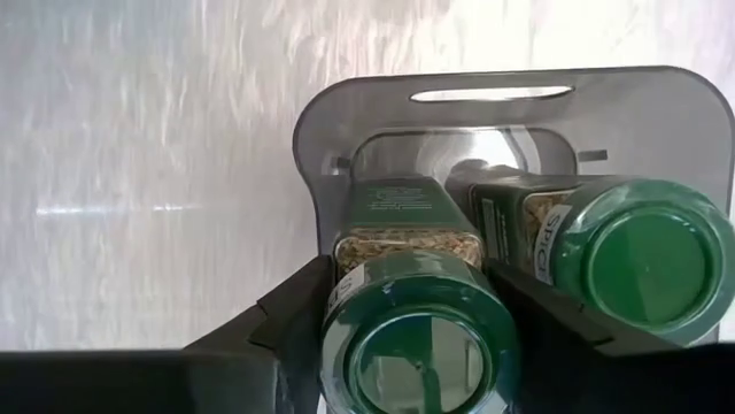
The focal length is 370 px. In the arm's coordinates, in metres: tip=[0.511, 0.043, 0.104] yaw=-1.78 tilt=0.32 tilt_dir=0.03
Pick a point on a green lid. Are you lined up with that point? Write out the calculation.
Green lid: at (395, 263)
Where the gripper would land: (404, 271)
Offset right in the picture: about -0.003 m
Offset up in the picture: about 0.008 m
Picture right, in the arm's axes = (cos(yaw), sin(yaw)) = (cos(-1.78), sin(-1.78)) = (-0.208, -0.978)
Picture up, in the arm's axes = (-sin(yaw), cos(yaw)) = (0.978, -0.208)
Move = offset right * picture right + offset up * picture up = -0.003 * (-0.208, -0.978) + 0.008 * (0.978, -0.208) = (0.008, 0.001) m
Goal = tip + move = (0.511, 0.043) + (0.008, 0.001) = (0.519, 0.044) m
Length of the move = sqrt(0.008^2 + 0.001^2) = 0.008 m
Lined up (within 0.02 m)? 0.008 < 0.02, so yes
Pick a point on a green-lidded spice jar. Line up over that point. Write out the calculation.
Green-lidded spice jar: at (416, 334)
Where the gripper would land: (404, 271)
Offset right in the picture: about 0.002 m
Offset up in the picture: about -0.006 m
Picture right, in the arm's axes = (cos(yaw), sin(yaw)) = (cos(-1.78), sin(-1.78)) = (-0.208, -0.978)
Picture up, in the arm's axes = (-sin(yaw), cos(yaw)) = (0.978, -0.208)
Move = offset right * picture right + offset up * picture up = 0.002 * (-0.208, -0.978) + (-0.006) * (0.978, -0.208) = (-0.006, -0.001) m
Goal = tip + move = (0.511, 0.043) + (-0.006, -0.001) = (0.505, 0.042) m
Length of the move = sqrt((-0.006)^2 + (-0.001)^2) = 0.006 m
Already lined up (within 0.02 m)? 0.006 < 0.02, so yes
